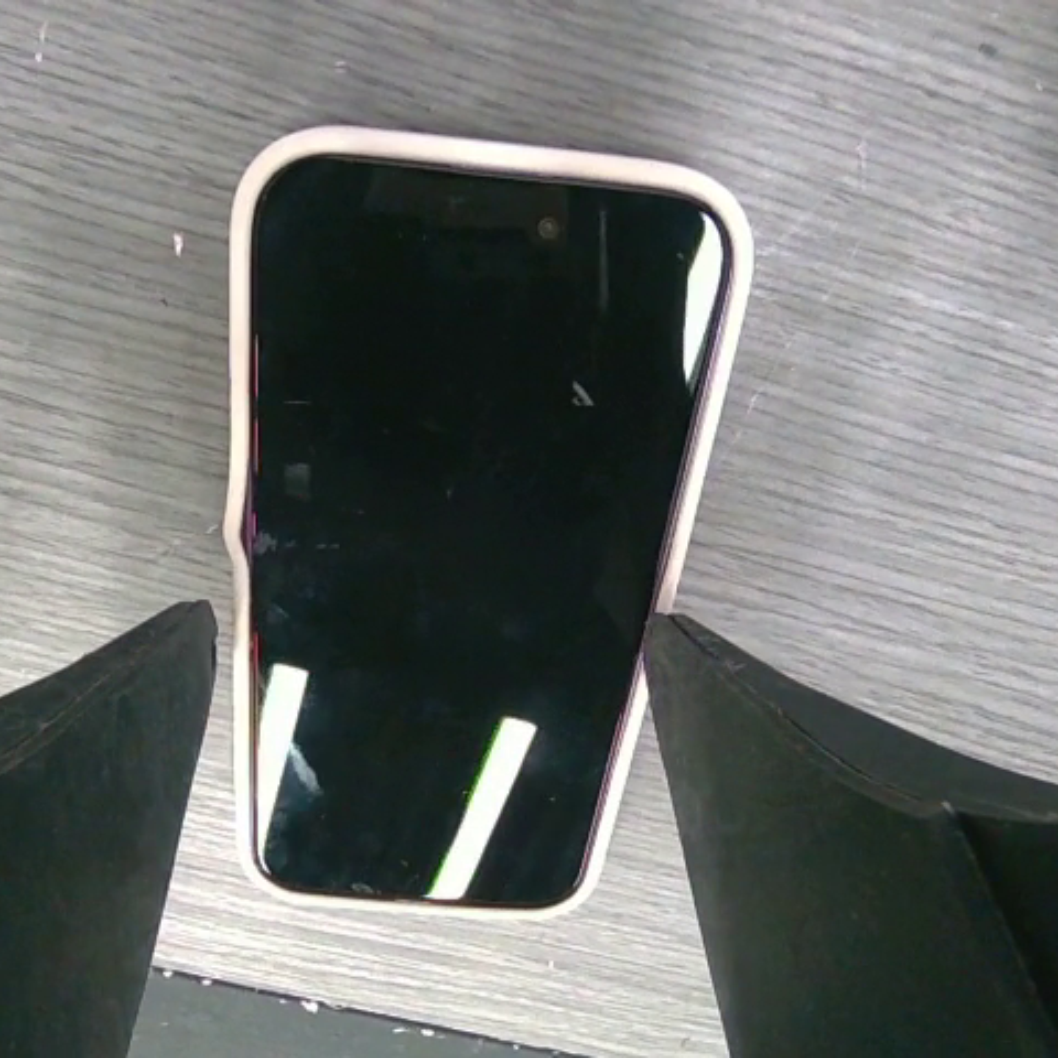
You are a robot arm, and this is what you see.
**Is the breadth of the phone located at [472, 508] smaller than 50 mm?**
no

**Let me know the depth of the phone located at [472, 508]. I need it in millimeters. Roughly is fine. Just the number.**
147

